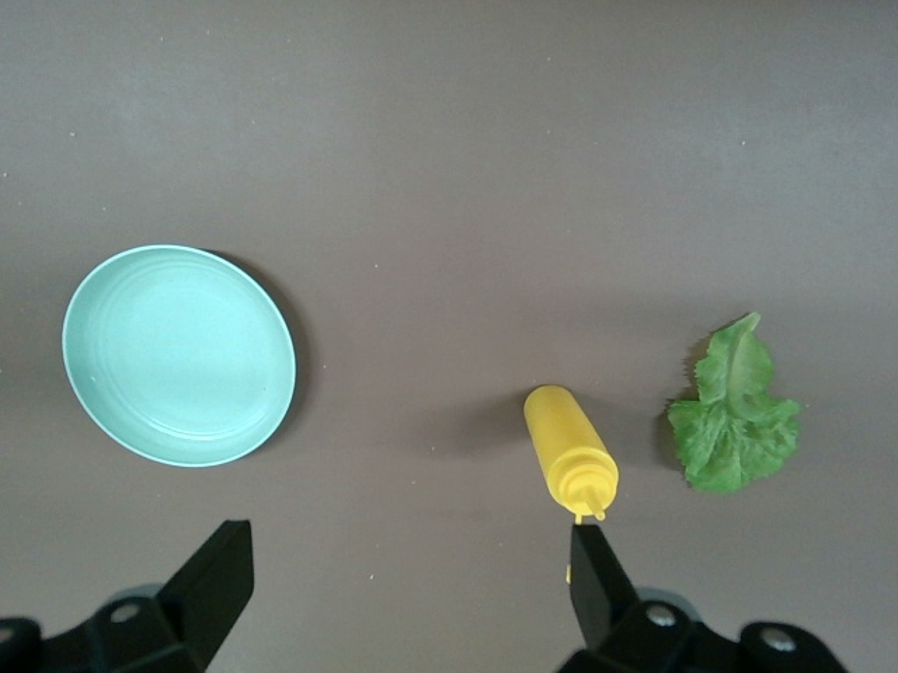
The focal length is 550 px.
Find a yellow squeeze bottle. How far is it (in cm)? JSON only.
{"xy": [578, 466], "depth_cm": 35.3}
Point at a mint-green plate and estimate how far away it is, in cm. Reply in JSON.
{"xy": [178, 356], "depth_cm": 48.1}
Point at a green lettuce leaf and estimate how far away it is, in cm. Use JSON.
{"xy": [734, 433], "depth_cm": 49.1}
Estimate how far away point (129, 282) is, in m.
0.457
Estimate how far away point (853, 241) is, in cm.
45.5
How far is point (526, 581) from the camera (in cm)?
54.4
